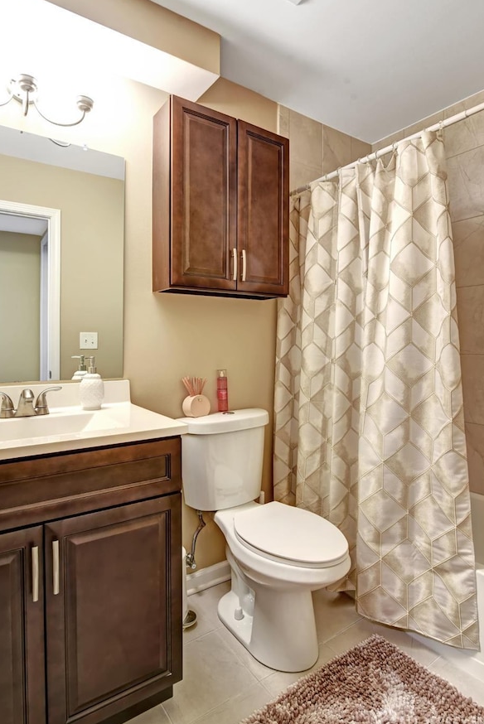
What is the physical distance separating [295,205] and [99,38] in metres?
1.12

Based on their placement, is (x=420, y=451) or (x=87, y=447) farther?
(x=420, y=451)

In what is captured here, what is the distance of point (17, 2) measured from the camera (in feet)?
4.24

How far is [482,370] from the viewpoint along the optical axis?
6.85 ft

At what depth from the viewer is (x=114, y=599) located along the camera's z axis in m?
1.20

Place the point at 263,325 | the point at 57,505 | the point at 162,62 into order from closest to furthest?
the point at 57,505 → the point at 162,62 → the point at 263,325

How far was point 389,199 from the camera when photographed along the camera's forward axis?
5.69 ft

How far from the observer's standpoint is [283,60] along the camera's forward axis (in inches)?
71.3

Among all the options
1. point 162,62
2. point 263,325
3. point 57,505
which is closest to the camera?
point 57,505

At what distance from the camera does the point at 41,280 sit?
1550mm

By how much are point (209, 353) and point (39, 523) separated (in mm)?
1093

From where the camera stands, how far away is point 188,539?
1.97 meters

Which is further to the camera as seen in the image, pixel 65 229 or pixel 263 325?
pixel 263 325

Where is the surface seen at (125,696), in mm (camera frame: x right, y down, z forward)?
(-336, 963, 1246)

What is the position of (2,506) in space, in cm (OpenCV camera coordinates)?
(-58, 35, 104)

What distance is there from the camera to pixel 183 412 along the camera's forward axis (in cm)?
192

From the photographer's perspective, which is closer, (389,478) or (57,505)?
(57,505)

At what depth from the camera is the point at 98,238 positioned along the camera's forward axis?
1663 mm

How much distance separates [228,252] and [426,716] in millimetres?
1743

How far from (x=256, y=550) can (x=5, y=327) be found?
1186 millimetres

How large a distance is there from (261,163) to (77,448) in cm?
143

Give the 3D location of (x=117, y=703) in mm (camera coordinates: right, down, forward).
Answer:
(-355, 972, 1231)

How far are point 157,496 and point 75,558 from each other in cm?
26
